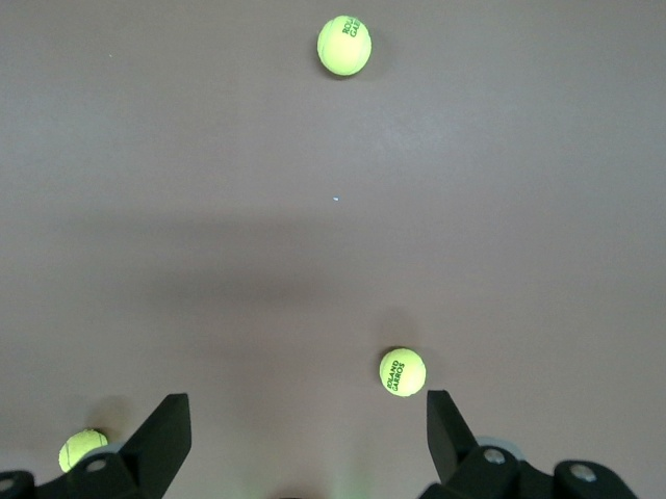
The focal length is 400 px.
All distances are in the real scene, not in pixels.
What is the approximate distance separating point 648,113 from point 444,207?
0.31 meters

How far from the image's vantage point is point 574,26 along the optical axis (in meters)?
0.54

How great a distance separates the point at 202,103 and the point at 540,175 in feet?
1.61

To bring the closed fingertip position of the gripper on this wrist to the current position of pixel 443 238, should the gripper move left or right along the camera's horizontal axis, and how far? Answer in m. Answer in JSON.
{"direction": "right", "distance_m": 0.171}

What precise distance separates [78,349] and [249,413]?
0.29 meters

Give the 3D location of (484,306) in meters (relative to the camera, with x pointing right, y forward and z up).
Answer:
(0.228, 0.615, -0.084)

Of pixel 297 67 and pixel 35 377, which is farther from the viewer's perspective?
pixel 35 377

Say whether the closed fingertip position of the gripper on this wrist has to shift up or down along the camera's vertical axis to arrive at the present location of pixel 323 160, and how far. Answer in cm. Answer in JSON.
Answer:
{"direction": "up", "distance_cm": 18.9}

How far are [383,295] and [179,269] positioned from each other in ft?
1.02

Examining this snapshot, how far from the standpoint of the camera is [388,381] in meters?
0.58

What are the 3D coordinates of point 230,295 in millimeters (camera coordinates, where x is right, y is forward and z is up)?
(-160, 614, -68)

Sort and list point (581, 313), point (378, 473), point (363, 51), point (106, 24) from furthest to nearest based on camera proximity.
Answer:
point (378, 473)
point (581, 313)
point (106, 24)
point (363, 51)

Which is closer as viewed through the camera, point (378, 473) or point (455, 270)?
point (455, 270)

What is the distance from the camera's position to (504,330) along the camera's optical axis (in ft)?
2.04

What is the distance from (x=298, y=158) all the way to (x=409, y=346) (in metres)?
0.33

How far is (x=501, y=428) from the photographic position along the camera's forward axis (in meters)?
0.66

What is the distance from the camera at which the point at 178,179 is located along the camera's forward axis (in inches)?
22.81

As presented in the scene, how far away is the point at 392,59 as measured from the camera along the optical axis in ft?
1.79

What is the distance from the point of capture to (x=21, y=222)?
1.943 feet

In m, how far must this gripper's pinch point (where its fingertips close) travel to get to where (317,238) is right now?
0.44

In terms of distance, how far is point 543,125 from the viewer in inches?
22.10

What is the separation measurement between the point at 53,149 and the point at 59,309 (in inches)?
9.56

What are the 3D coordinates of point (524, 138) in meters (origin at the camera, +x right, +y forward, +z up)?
(0.268, 0.565, 0.159)

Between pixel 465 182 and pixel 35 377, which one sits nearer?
pixel 465 182

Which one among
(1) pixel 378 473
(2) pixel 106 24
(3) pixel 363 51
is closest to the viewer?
(3) pixel 363 51

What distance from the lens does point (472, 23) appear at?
536 mm

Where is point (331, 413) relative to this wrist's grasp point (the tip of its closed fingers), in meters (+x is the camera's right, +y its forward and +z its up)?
(0.004, 0.490, -0.204)
